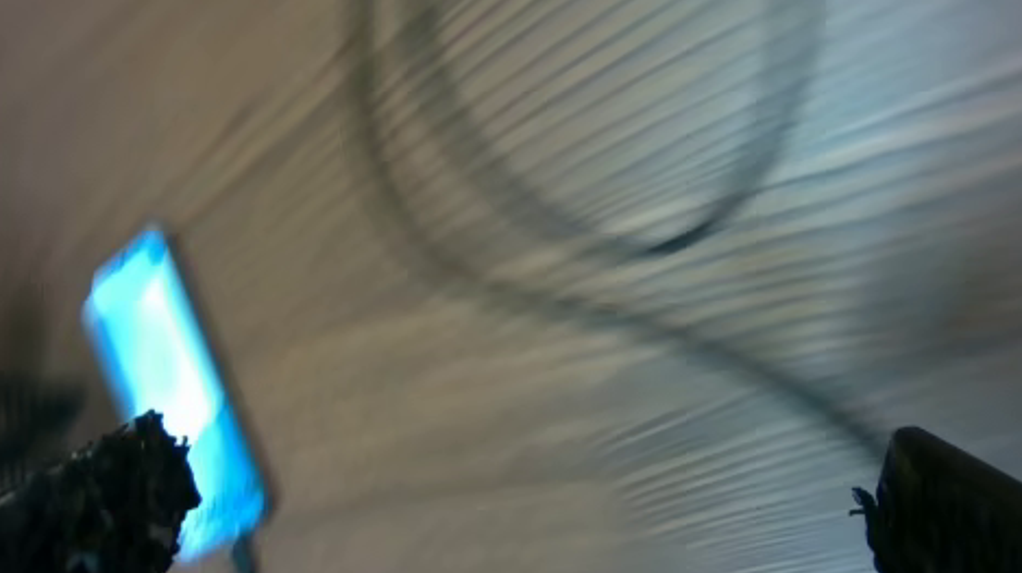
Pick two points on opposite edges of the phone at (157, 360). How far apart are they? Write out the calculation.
Real size ≈ 16.5 cm
Endpoints: (116, 255), (229, 541)
Size in the image = √((229 − 116)² + (541 − 255)²) = 308 px
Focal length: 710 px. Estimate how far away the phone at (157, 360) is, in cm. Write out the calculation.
Depth = focal length × real size ÷ size in the image = 710 × 16.5 ÷ 308 = 38.0 cm
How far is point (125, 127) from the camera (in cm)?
38.9
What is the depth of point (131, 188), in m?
0.389
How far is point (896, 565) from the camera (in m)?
0.091
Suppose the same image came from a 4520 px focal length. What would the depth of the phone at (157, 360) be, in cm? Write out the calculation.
Depth = focal length × real size ÷ size in the image = 4520 × 16.5 ÷ 308 = 242.1 cm
